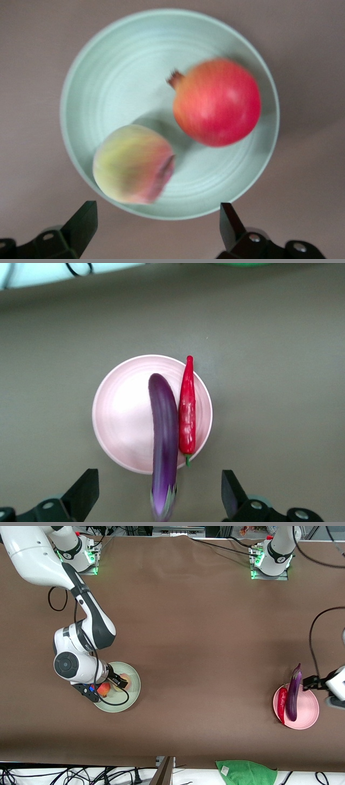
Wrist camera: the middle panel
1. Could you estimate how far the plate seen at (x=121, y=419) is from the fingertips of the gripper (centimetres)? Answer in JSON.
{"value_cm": 21.8}
